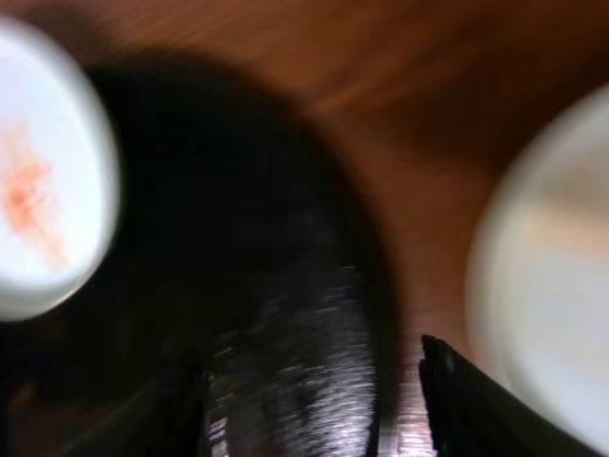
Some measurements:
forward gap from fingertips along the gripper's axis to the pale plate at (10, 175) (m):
0.199
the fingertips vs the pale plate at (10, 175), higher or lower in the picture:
lower
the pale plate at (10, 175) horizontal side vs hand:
left
